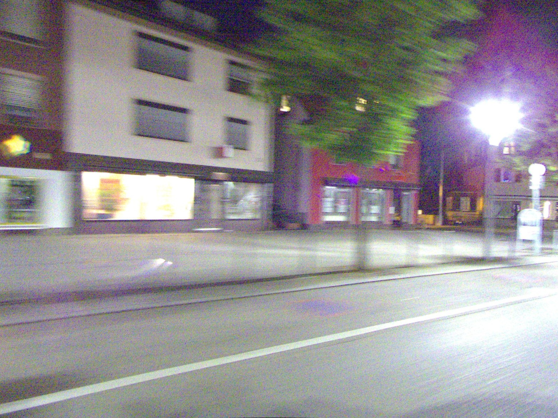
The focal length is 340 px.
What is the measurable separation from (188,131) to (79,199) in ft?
18.2

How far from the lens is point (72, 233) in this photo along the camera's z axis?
517 inches

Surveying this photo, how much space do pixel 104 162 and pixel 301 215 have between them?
11.5 m

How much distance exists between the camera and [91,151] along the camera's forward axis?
44.9 feet

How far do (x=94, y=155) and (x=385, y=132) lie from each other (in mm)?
11479

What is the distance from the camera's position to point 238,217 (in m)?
18.1

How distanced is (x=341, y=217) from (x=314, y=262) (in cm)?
1378

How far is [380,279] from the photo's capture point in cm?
722

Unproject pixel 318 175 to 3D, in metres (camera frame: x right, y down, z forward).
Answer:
(2.39, -1.97, 21.07)

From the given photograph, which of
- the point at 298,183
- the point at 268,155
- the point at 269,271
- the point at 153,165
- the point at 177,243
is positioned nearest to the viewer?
the point at 269,271

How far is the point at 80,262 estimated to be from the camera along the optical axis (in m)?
8.31

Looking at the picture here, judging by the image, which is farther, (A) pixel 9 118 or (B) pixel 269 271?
(A) pixel 9 118

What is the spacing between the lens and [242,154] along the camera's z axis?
18076mm

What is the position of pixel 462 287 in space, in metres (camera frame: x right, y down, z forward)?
(3.63, 1.49, 6.82)

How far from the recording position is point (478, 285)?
23.1ft

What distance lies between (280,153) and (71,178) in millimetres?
12804

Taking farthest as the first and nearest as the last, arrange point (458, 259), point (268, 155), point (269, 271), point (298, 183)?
point (298, 183) → point (268, 155) → point (458, 259) → point (269, 271)

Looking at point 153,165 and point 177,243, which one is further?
point 153,165

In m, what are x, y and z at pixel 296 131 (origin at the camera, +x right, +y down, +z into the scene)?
(0.44, -1.85, 8.54)

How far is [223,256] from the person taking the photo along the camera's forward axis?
9732 mm

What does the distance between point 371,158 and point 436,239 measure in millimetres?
12278

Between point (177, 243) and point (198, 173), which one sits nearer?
point (177, 243)

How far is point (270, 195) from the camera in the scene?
23529 millimetres
